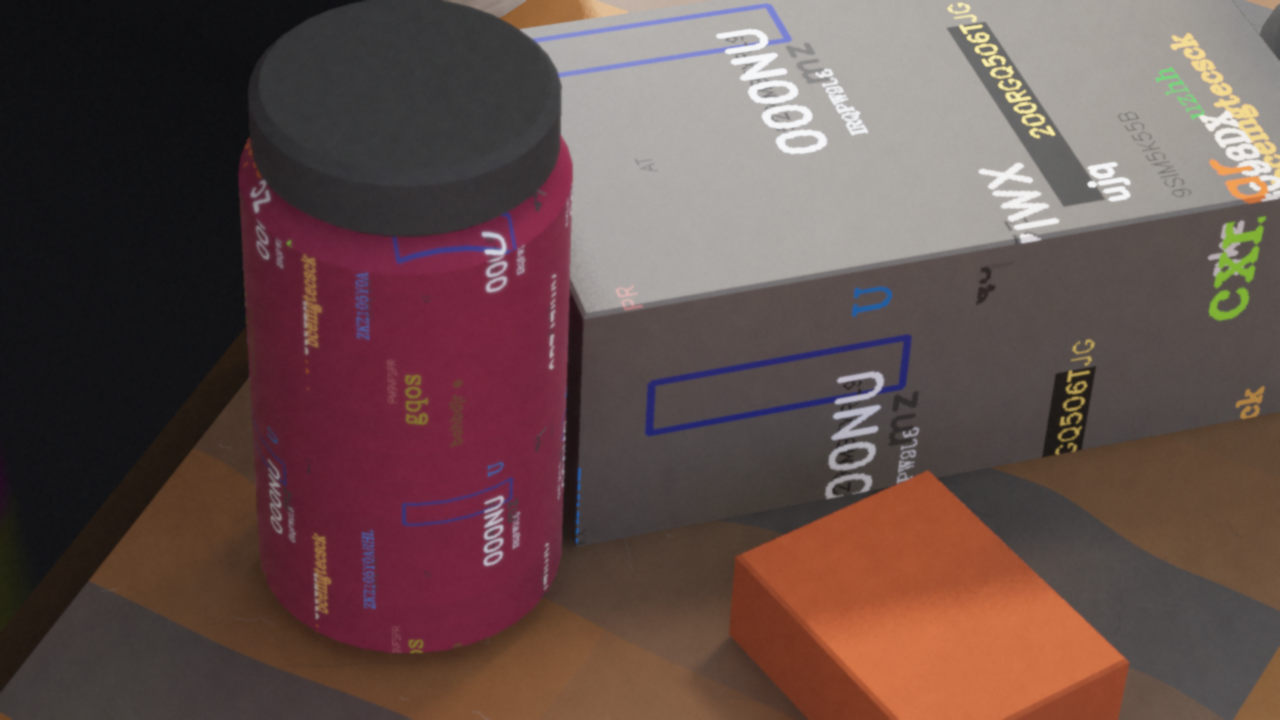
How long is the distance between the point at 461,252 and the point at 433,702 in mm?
105

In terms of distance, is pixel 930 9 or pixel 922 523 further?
pixel 930 9

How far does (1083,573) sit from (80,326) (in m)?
0.219

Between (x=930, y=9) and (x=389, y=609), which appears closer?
(x=389, y=609)

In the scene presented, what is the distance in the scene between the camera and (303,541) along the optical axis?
0.626 meters

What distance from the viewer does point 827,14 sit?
2.320ft

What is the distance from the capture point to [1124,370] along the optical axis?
0.684 meters

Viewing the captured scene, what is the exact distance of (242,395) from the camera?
27.58 inches

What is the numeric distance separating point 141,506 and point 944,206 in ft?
0.581

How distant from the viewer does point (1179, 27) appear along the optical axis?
709 mm

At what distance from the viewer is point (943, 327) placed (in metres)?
0.659

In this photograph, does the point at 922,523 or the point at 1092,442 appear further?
the point at 1092,442

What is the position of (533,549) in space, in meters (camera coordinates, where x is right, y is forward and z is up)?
(-0.021, 0.636, -0.037)

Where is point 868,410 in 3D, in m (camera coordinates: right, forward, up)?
(0.047, 0.668, -0.010)

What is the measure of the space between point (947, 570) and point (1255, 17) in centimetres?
24.9

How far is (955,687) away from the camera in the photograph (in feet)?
2.004

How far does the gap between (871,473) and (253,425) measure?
13.5cm

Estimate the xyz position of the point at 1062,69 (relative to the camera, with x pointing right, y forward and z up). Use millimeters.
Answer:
(91, 695, 63)

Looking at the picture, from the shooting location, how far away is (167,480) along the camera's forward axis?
0.679 metres

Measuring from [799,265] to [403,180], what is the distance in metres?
0.108

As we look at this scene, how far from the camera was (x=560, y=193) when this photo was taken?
59.0 cm
